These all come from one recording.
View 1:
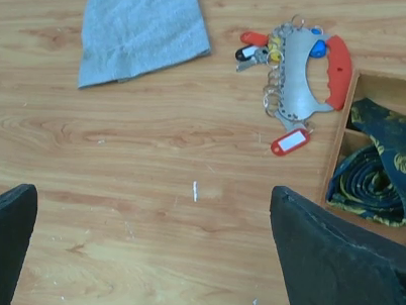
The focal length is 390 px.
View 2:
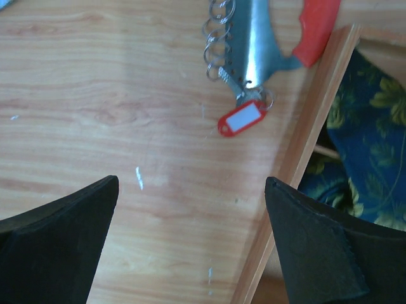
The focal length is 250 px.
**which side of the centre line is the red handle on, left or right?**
Right

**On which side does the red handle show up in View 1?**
Right

